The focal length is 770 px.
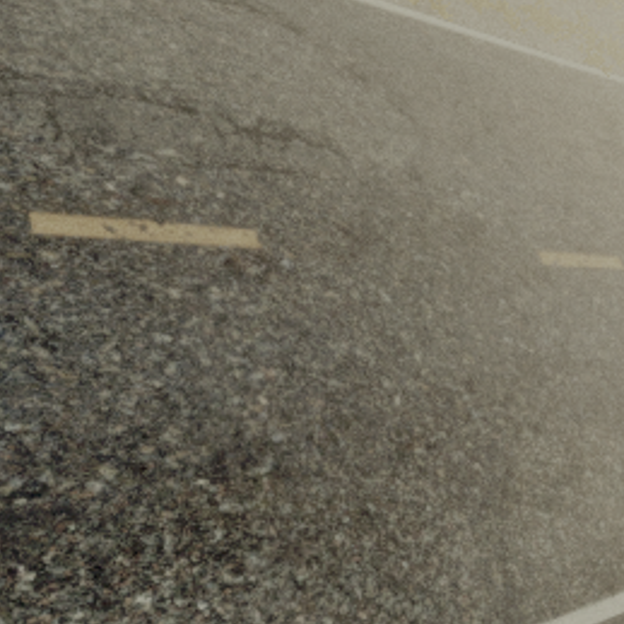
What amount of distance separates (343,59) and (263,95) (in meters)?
1.62

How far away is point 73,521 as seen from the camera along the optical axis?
14.6 ft

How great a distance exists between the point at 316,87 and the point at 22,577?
5.77 meters

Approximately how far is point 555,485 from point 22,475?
5.19 meters

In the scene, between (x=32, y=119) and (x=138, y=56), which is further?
(x=138, y=56)

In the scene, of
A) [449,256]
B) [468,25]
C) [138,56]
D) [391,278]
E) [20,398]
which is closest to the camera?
[20,398]

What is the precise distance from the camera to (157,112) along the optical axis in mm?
6482

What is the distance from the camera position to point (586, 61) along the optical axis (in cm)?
1348

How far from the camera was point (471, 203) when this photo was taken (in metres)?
8.91

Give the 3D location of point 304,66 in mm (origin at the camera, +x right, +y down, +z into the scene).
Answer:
(-136, -2518, 8217)

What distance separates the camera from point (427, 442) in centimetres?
674

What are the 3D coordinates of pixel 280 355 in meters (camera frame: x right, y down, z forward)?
(-0.28, 0.35, 6.09)

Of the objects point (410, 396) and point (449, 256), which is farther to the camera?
point (449, 256)

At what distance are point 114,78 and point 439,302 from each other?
365 cm

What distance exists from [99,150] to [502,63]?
7156 millimetres

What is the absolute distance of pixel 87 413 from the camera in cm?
479

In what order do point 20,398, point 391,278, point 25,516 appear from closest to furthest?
point 25,516, point 20,398, point 391,278

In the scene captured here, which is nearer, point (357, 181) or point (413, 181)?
point (357, 181)

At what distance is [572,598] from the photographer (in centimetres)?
712

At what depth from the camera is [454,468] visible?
6.82m

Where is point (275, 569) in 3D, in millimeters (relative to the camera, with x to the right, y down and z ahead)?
(-271, 1781, 5224)

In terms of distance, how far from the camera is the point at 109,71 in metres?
6.36

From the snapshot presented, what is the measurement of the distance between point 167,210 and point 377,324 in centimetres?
215
